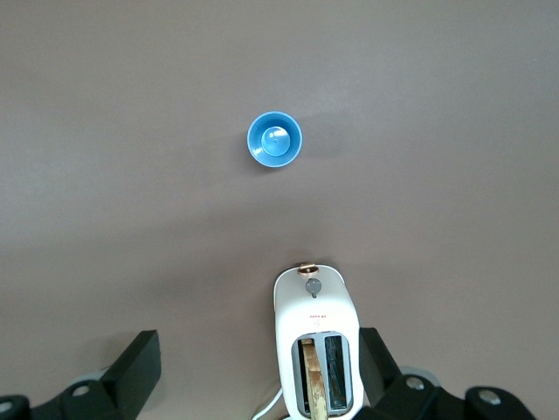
Depth check: is the surface at (183, 23) in front of the surface at (401, 340) from the camera's point of view? Write 1 for yes and 0 for no.

1

Depth to the surface at (369, 70), please. Roughly is fine.

The surface at (369, 70) sits 59 cm from the camera.

Could you estimate how far the surface at (305, 210) is from the camera? Roughly is fine.

Seen from the camera, the surface at (305, 210) lies at a depth of 63 cm.

How far away does the surface at (365, 95) sit from the point where this was shot? Roughly is fine.

From the lens, the surface at (365, 95) is about 60 cm away.

